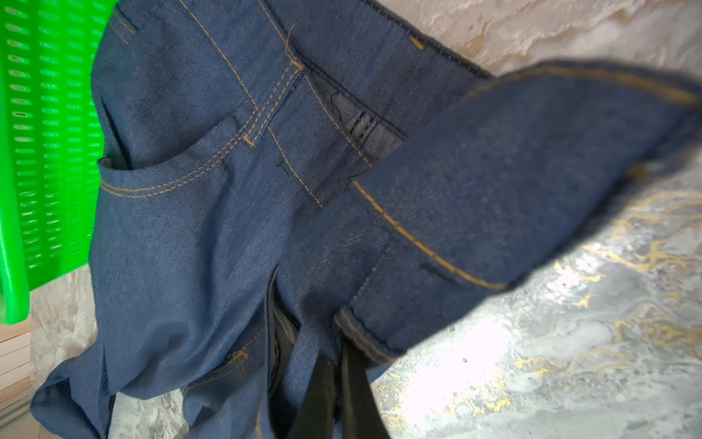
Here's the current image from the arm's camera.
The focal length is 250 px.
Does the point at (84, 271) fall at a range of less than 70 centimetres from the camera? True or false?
True.

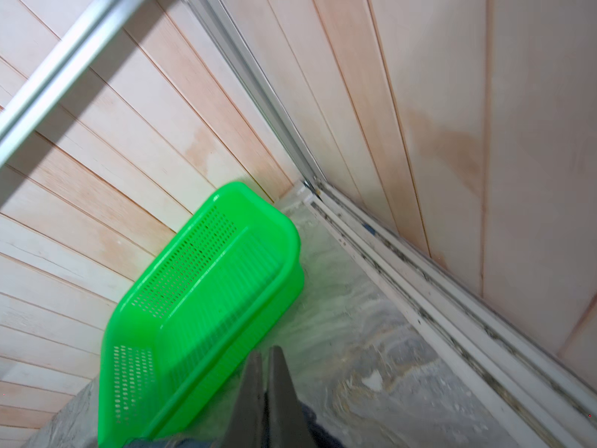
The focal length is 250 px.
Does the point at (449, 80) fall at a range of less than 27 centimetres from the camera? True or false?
True.

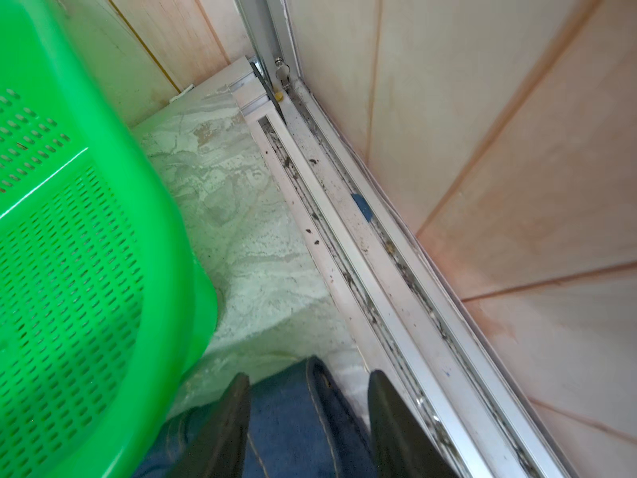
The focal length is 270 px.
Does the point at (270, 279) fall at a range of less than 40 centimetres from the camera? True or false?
True.

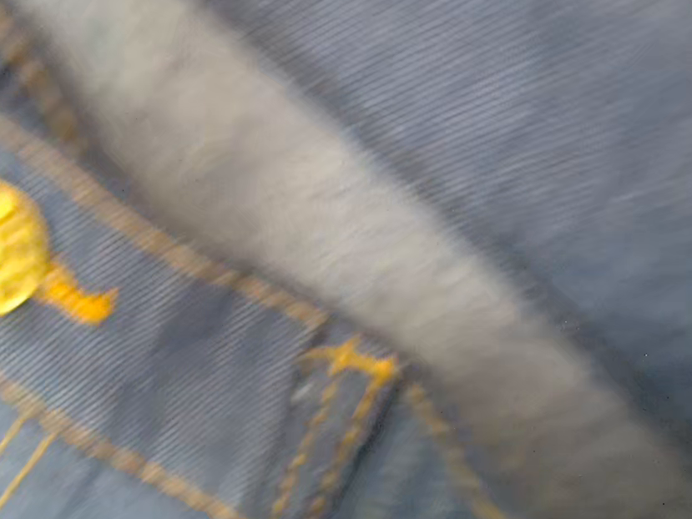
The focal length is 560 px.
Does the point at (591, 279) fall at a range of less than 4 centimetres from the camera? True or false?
False.

